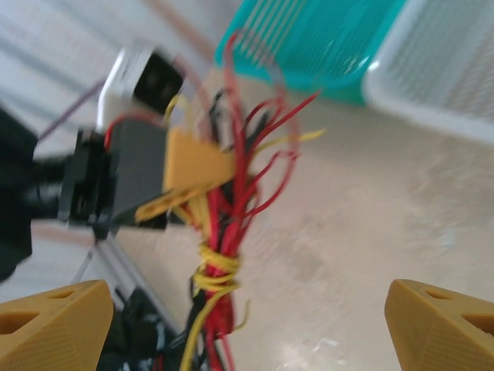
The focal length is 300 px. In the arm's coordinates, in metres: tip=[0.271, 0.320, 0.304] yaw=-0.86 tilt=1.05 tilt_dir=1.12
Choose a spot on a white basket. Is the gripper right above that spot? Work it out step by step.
White basket: pixel (429, 76)
Spot straight below the gripper: (410, 320)
Gap right in the picture ~ 0.080 m
Gap up in the picture ~ 0.248 m
Picture right, in the arm's axes = (cos(yaw), sin(yaw)) = (cos(-0.86), sin(-0.86)) = (0.652, -0.758)
Picture up, in the arm's axes = (-sin(yaw), cos(yaw)) = (0.758, 0.652)
Move = gap right * picture right + gap up * picture up = 0.080 * (0.652, -0.758) + 0.248 * (0.758, 0.652) = (0.240, 0.101) m
Target = tip + move = (0.271, 0.320) + (0.240, 0.101) = (0.511, 0.421) m
Length of the move = sqrt(0.240**2 + 0.101**2) = 0.260 m
Lined up (within 0.02 m)? 0.260 >= 0.02, so no
